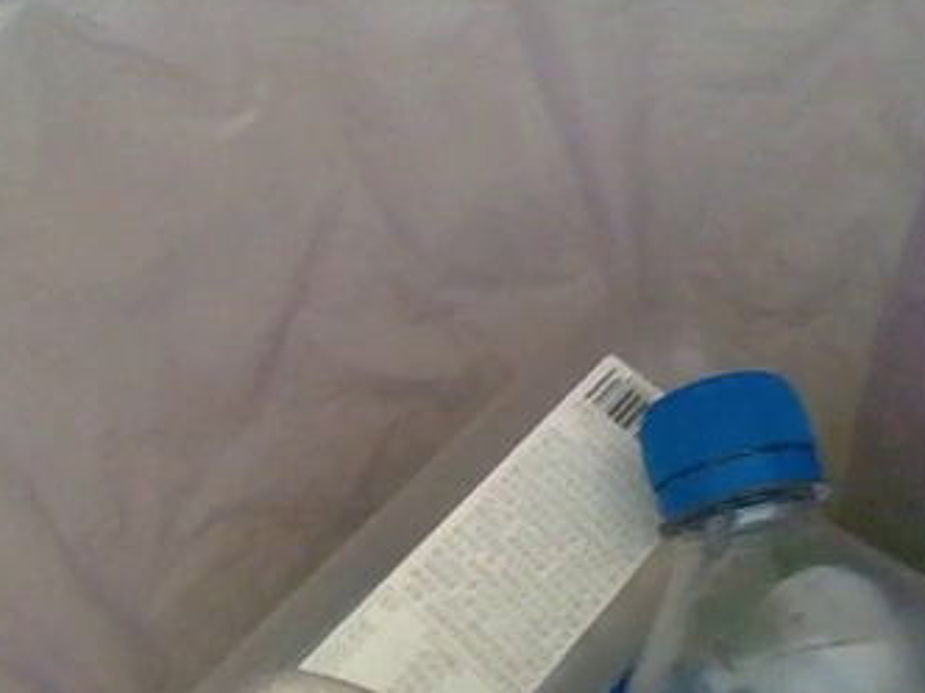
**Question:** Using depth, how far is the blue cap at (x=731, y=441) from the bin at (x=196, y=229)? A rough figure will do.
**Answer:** Going straight from the blue cap at (x=731, y=441) to the bin at (x=196, y=229) covers 11 cm.

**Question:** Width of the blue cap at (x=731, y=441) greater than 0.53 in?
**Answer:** Yes.

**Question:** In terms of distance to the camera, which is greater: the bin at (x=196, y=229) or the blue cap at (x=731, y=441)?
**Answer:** Of the two, the bin at (x=196, y=229) and the blue cap at (x=731, y=441), the farther is the bin.

